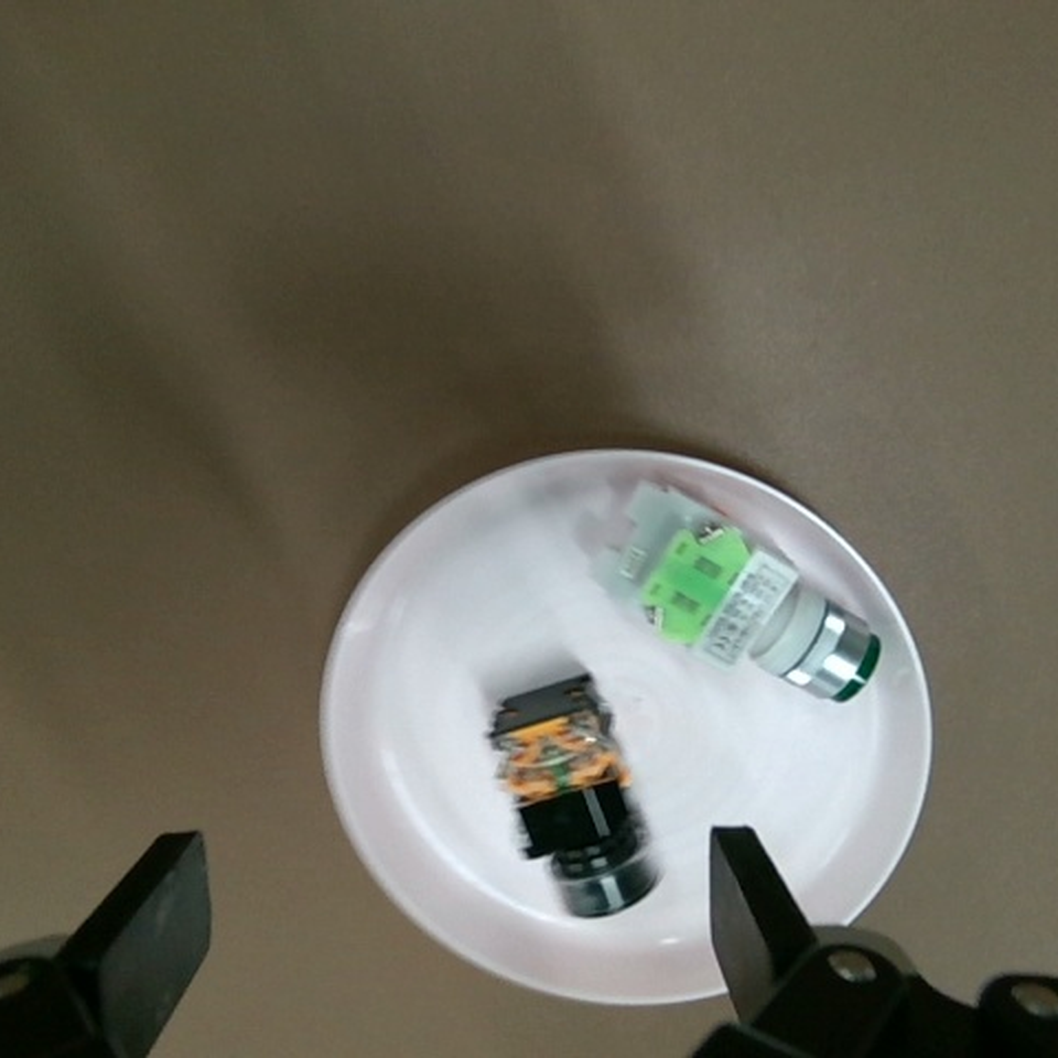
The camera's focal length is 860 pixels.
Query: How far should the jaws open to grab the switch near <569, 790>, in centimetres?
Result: approx. 3.5 centimetres
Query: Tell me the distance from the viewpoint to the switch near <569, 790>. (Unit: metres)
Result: approx. 0.255 metres
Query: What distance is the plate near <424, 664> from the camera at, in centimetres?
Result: approx. 27.7 centimetres
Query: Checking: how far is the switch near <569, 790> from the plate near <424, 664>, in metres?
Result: approx. 0.061 metres
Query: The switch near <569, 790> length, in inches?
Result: approx. 2.8 inches
